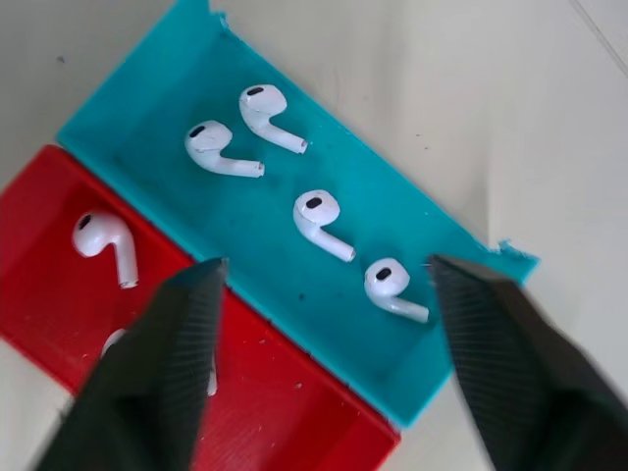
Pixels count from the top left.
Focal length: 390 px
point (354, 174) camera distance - 7 inches
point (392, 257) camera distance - 7 inches
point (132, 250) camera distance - 6 inches
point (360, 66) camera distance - 7 inches
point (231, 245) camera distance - 7 inches
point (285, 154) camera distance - 7 inches
